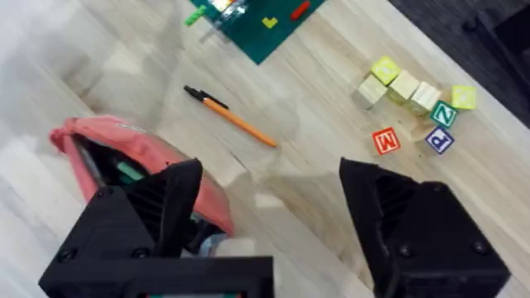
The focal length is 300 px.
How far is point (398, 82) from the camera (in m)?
0.40
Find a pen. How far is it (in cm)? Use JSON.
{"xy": [199, 95], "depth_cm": 40.5}
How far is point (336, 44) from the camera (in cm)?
43.0
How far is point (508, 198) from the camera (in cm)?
41.2
